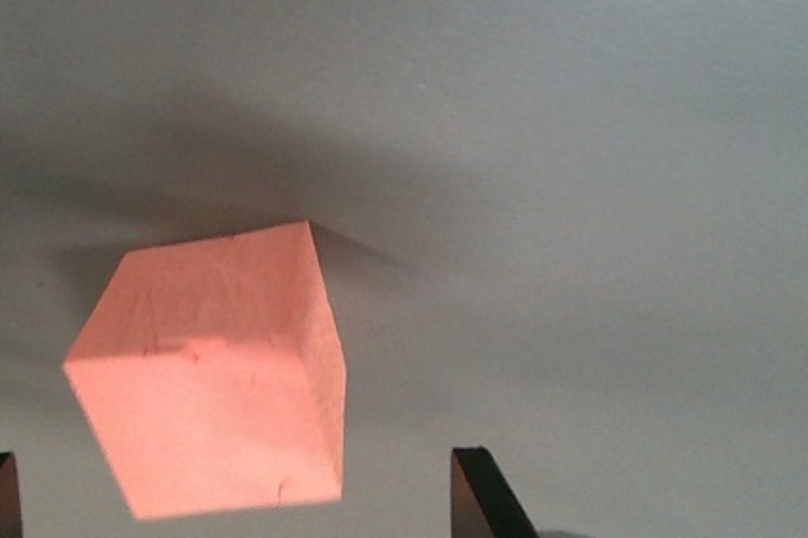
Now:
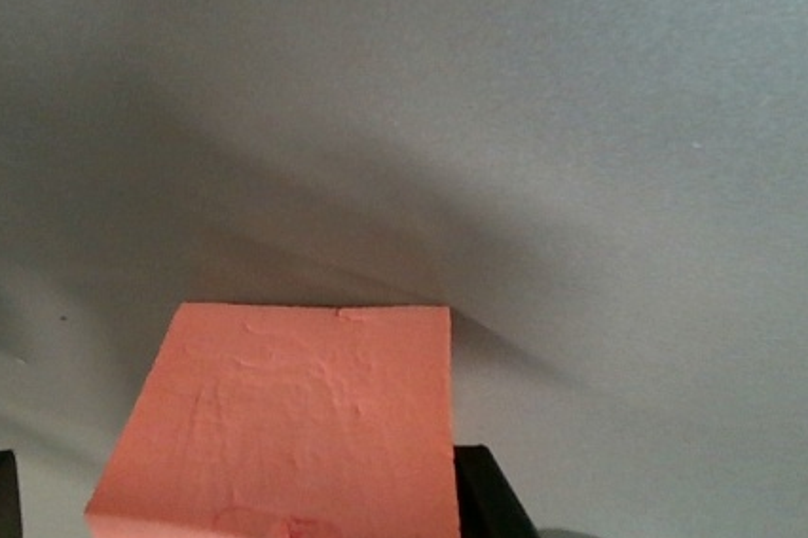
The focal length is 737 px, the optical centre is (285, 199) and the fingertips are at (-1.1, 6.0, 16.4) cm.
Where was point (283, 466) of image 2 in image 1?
[189, 319]
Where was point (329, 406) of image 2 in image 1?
[221, 286]
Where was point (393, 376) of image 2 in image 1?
[264, 262]
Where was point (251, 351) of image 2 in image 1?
[173, 267]
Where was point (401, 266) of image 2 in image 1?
[271, 197]
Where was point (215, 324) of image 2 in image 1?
[149, 259]
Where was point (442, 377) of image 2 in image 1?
[297, 258]
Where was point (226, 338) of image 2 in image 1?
[156, 264]
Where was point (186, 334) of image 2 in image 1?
[129, 267]
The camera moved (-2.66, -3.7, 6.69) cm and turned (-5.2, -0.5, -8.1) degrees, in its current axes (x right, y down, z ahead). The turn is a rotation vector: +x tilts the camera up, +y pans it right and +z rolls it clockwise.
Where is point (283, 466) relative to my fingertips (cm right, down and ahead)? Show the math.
Match in image 1: (189, 319)
Lens distortion: small
Corrected for the turn = (189, 319) rotated by (5.2, 0.5, 8.1) degrees = (185, 237)
Shift in y = 237 - 466 = -229 px
Pixels from centre = 237 - 199 = 38 px
Depth = (focal length * move down - pixels from centre * move ahead) / shift = (737 * (-3.7) - 38 * 6.69) / (-229) = (-2726.9 - 254.22) / (-229) = -2981.12 / (-229) = 13.0 cm
Right of the camera = (x - centre x) * depth / focal length = (283 - 285) * 13.0 / 737 = 0.0 cm
Down from the camera = (y - centre y) * depth / focal length = (466 - 199) * 13.0 / 737 = 4.7 cm
From the fingertips = (right, down, depth) - fingertips = (0.0, 4.7, 13.0) - (-1.1, 6.0, 16.4) = (1.1, -1.3, -3.4) cm
Between the fingers? maybe
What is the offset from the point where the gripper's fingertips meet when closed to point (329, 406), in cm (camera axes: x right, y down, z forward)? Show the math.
Match in image 1: (221, 286)
Lens distortion: small
Corrected for the turn = (221, 286) rotated by (5.2, 0.5, 8.1) degrees = (221, 210)
Shift in y = 210 - 406 = -196 px
Pixels from centre = 210 - 199 = 11 px
Depth = (focal length * move down - pixels from centre * move ahead) / shift = (737 * (-3.7) - 11 * 6.69) / (-196) = (-2726.9 - 73.59) / (-196) = -2800.49 / (-196) = 14.3 cm
Right of the camera = (x - centre x) * depth / focal length = (329 - 285) * 14.3 / 737 = 0.9 cm
Down from the camera = (y - centre y) * depth / focal length = (406 - 199) * 14.3 / 737 = 4.0 cm
From the fingertips = (right, down, depth) - fingertips = (0.9, 4.0, 14.3) - (-1.1, 6.0, 16.4) = (2.0, -2.0, -2.1) cm
Between the fingers? no
